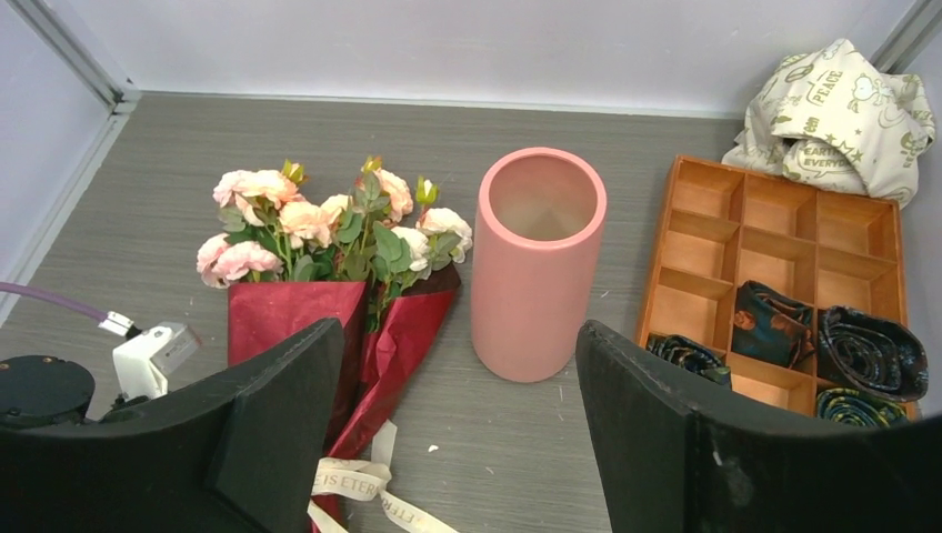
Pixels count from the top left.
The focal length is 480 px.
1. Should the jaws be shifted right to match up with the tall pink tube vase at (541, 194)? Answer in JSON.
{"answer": true}
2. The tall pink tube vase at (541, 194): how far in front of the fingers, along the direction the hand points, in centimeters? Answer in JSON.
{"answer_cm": 20.9}
